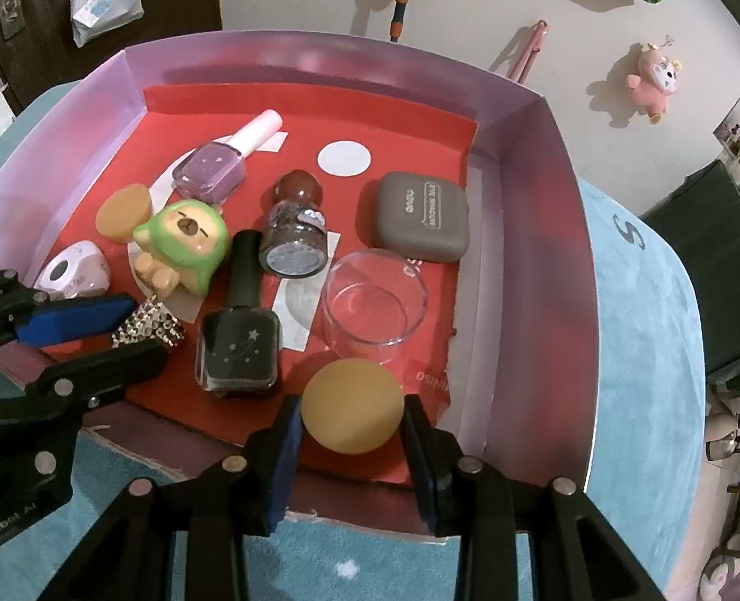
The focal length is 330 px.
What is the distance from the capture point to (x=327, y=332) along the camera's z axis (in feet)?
0.458

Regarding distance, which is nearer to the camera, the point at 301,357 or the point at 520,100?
the point at 301,357

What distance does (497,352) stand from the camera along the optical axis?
0.501 feet

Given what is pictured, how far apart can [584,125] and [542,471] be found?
3.876 ft

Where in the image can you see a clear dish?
(374, 306)

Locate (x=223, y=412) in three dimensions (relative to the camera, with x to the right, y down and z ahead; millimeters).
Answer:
(-63, 47, 123)

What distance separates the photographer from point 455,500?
69 mm

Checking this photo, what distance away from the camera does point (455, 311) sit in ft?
0.518

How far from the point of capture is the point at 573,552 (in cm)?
4.2

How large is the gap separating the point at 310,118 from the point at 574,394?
217 millimetres

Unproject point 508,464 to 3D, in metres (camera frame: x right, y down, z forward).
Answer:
(0.056, 0.064, 0.109)

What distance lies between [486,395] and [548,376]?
1.73 inches

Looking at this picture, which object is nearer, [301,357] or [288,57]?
[301,357]

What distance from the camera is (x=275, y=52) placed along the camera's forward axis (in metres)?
0.163

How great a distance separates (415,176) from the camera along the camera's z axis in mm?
163

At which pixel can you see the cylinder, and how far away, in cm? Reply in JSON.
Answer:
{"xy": [149, 328], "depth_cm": 11.6}

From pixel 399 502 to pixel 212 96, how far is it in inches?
10.62

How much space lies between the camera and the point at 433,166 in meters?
0.191

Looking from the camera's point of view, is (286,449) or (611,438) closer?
(286,449)

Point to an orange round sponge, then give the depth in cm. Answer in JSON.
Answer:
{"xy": [353, 407], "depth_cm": 11.1}
